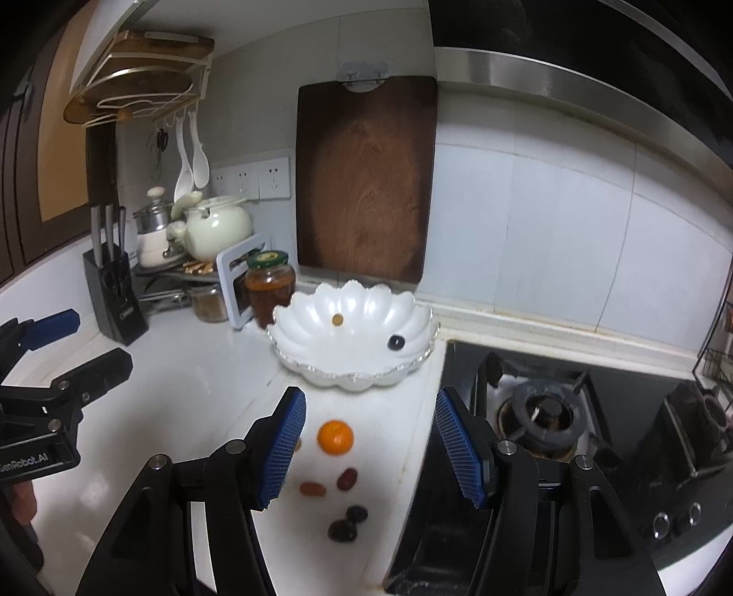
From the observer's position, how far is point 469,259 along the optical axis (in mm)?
512

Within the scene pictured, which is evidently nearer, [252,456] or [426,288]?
[252,456]

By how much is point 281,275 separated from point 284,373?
18.4 centimetres

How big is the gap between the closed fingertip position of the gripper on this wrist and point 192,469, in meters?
0.086

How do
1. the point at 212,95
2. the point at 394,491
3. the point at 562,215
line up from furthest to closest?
the point at 212,95, the point at 562,215, the point at 394,491

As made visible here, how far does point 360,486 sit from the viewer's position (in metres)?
0.282

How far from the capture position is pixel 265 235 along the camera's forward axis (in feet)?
1.954

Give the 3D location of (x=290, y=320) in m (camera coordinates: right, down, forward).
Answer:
(-0.147, 0.009, 0.508)

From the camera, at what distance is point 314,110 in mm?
430

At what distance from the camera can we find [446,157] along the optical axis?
433 millimetres

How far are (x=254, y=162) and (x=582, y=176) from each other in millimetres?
682

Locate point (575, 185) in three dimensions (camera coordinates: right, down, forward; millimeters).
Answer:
(370, -233, 371)

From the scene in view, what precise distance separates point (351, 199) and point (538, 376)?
0.447 m

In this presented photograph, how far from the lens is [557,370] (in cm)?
37.7

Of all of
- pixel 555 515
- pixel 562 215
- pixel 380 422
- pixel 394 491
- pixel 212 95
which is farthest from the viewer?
pixel 212 95

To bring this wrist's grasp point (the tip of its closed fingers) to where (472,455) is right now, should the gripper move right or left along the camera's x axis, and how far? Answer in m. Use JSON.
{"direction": "right", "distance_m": 0.029}

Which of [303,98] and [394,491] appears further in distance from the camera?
[303,98]

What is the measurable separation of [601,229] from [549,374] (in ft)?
0.981

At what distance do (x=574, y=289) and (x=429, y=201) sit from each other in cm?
33.9

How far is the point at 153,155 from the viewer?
0.495 m

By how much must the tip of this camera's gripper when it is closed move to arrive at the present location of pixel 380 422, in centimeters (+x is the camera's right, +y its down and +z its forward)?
(1.2, 11.0, 23.9)

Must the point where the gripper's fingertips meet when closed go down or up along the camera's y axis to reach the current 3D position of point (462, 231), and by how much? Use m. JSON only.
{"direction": "up", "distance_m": 0.192}

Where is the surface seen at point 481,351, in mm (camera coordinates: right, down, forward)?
(210, 68, 502)

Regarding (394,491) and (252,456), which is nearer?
(252,456)

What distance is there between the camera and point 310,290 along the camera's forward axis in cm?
64.7

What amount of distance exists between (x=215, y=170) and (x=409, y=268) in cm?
55.6

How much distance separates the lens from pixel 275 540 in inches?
8.37
